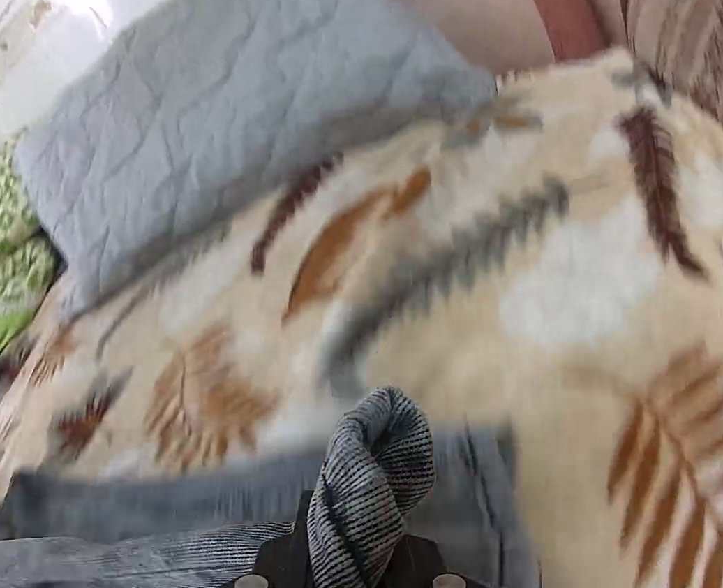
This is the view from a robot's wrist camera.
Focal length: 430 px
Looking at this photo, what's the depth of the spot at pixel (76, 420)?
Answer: 0.374 metres
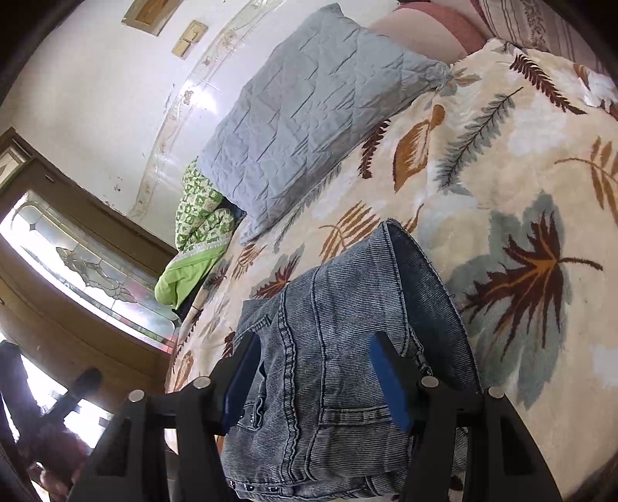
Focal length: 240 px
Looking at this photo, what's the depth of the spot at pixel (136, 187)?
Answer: 1.018 metres
